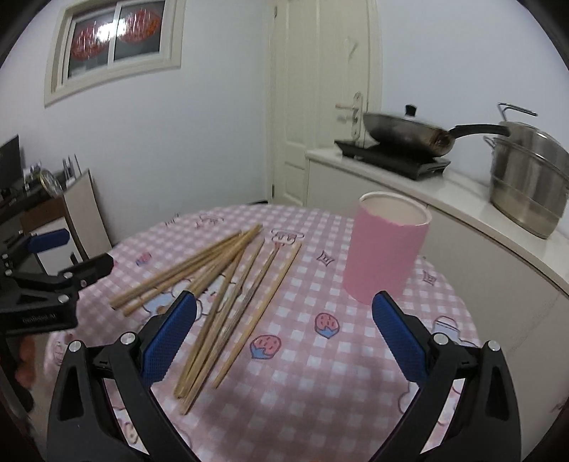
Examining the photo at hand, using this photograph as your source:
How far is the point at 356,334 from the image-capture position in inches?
7.71

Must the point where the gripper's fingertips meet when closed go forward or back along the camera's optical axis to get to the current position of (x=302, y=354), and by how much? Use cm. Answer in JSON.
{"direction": "forward", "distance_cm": 5.0}

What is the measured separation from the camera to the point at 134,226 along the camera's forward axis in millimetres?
1361

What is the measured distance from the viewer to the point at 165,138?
4.059 ft

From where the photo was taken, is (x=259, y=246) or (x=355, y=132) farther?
(x=355, y=132)

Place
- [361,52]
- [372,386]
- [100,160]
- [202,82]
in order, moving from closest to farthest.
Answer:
[372,386], [361,52], [100,160], [202,82]

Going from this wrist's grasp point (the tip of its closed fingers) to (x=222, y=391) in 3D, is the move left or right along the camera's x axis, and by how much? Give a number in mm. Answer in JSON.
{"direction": "left", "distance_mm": 53}

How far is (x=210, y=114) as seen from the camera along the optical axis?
133.5 centimetres

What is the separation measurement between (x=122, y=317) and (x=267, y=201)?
5.867 ft

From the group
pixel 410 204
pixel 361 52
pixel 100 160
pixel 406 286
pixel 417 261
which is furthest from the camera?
pixel 100 160

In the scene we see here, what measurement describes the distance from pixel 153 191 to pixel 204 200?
41.4 centimetres

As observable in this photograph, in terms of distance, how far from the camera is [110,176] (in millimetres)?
1106

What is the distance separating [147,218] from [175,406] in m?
1.586

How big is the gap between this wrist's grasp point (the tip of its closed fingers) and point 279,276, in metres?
0.142

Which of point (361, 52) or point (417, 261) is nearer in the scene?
point (417, 261)

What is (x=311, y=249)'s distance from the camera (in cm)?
32.3

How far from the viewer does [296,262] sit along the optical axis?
297 millimetres

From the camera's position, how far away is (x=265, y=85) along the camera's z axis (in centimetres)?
142.1

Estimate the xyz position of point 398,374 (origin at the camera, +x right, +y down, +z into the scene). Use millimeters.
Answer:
(106, 131, 150)

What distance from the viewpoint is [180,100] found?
3.825ft

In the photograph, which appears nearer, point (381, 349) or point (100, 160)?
point (381, 349)

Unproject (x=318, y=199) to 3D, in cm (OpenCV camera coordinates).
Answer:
(10.7, -9.8, 65.4)

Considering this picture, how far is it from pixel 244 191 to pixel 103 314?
1.655 m

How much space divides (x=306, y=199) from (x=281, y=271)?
45.8 centimetres

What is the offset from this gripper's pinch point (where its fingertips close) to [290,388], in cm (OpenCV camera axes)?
(0.5, 9.4, 2.1)

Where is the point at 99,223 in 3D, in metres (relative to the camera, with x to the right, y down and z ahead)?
(-1.175, -0.057, 1.043)
